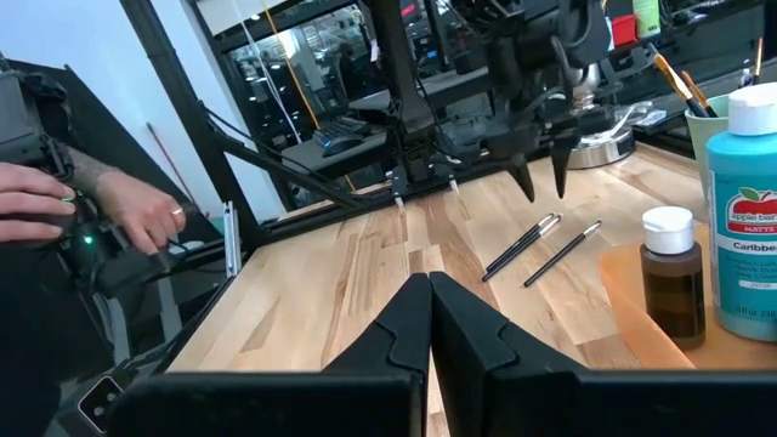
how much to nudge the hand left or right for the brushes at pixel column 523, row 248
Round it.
Roughly 14 cm to the right for the brushes at pixel column 523, row 248.
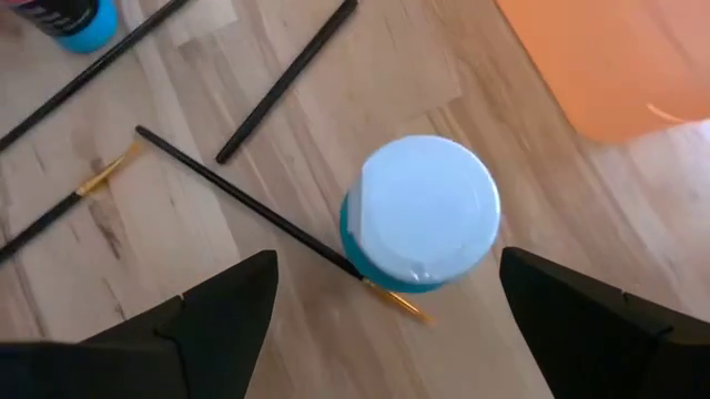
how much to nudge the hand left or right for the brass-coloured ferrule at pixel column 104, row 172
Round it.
Roughly 13 cm to the left for the brass-coloured ferrule at pixel column 104, row 172.
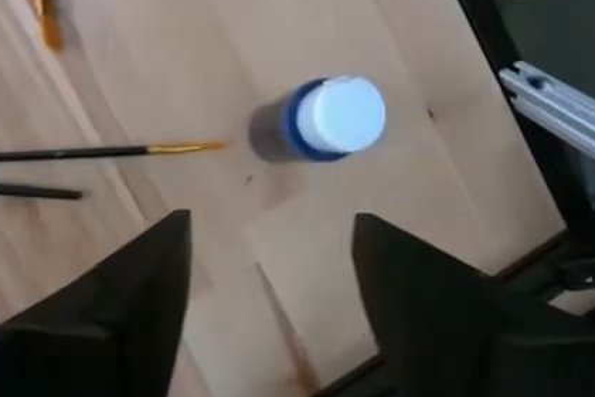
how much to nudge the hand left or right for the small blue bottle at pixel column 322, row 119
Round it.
Roughly 2 cm to the right for the small blue bottle at pixel column 322, row 119.
